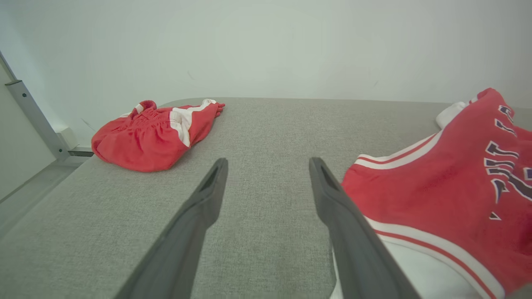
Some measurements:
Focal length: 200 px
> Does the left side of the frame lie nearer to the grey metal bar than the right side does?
Yes.
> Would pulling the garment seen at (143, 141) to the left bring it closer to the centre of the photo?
No.
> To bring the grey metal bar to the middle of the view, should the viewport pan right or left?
Left.
